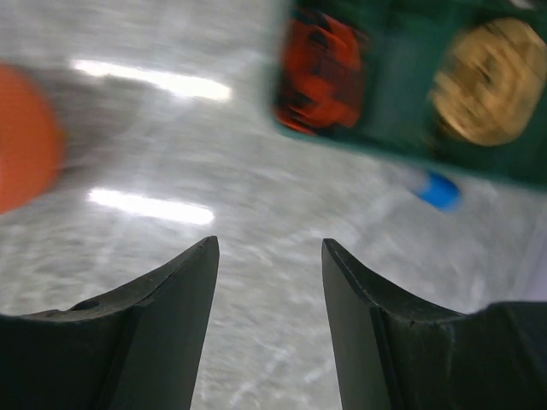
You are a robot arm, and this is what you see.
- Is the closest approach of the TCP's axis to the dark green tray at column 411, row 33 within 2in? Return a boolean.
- False
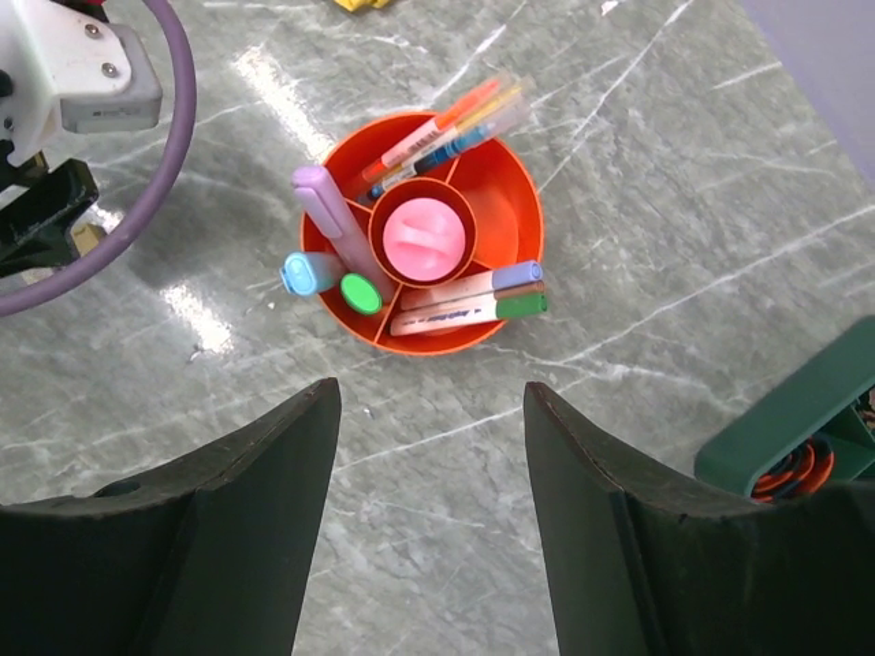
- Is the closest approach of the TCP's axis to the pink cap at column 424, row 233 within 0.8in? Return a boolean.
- False
